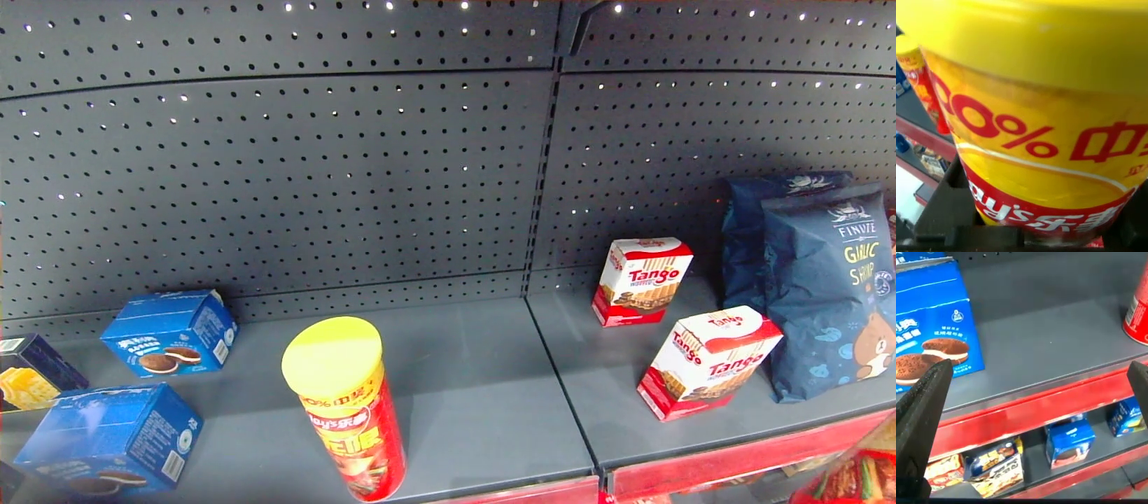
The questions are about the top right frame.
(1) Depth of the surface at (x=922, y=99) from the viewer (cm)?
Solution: about 43.9 cm
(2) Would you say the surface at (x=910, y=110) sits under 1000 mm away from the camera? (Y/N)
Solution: Y
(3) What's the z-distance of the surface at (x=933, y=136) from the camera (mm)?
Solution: about 525 mm
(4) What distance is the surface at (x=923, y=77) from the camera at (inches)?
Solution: about 15.6 in
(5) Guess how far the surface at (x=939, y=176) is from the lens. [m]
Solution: about 0.899 m
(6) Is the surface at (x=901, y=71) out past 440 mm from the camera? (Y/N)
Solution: Y
